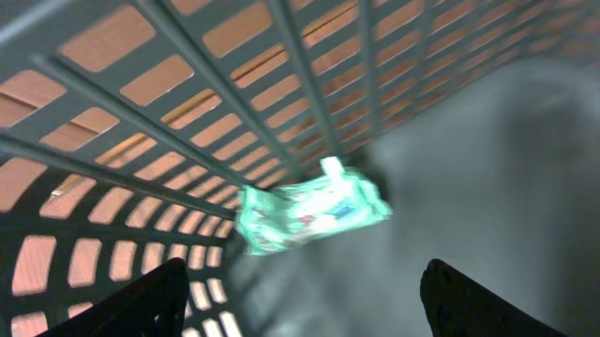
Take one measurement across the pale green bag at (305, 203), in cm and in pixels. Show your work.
Real span: about 11.1 cm
Opposite edges: (236, 224), (373, 184)
Span in the image = sqrt((373 - 236)^2 + (224 - 184)^2) = 143 px
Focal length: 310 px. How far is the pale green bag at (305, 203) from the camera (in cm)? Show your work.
Depth = focal length * real span / span in the image = 310 * 11.1 / 143 = 24.1 cm
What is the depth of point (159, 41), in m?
0.10
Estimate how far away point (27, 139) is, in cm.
10.9
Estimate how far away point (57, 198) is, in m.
0.14
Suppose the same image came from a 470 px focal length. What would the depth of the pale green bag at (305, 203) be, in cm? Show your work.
Depth = focal length * real span / span in the image = 470 * 11.1 / 143 = 36.5 cm
